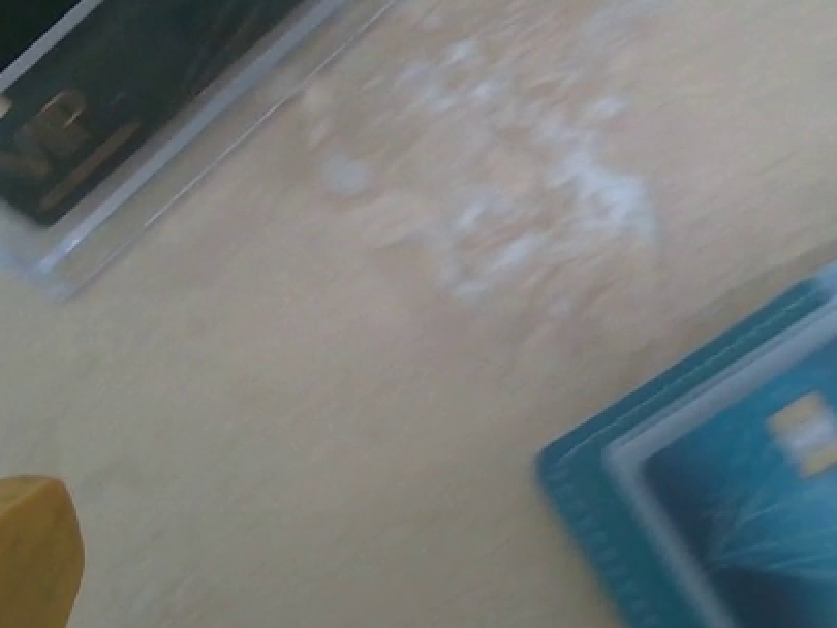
If you read the photo like a line of English text, does the blue card at (821, 486) come after or before the middle?

After

If the gripper pulled the blue card at (821, 486) sideways toward itself, which way would the blue card at (821, 486) slide, left or right, from the camera's view?

Left

